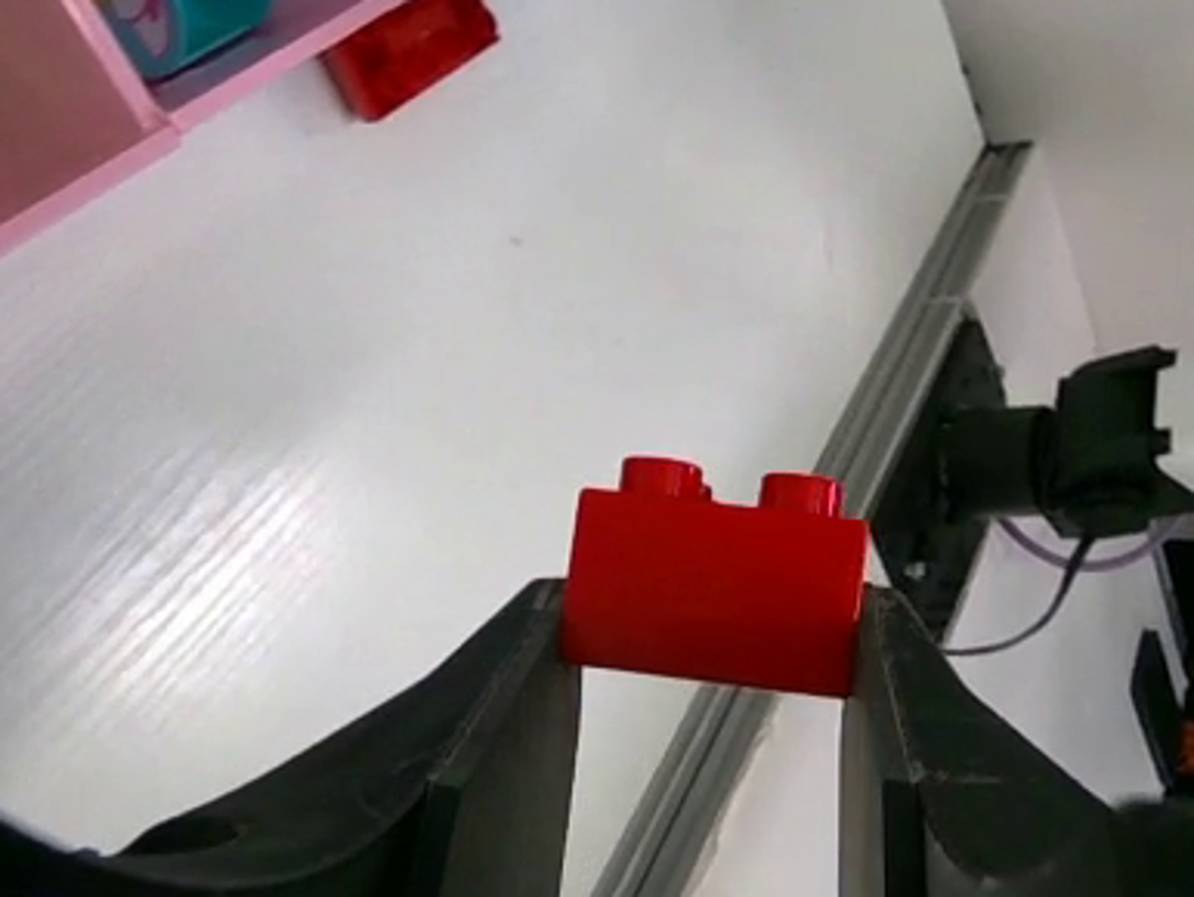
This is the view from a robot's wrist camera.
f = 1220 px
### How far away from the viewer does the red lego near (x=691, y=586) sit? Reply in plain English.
Seen from the camera, the red lego near (x=691, y=586) lies at a depth of 132 millimetres.

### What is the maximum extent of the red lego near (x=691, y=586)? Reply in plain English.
Taking its longest dimension, the red lego near (x=691, y=586) measures about 31 millimetres.

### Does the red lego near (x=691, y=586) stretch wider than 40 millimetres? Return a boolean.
False

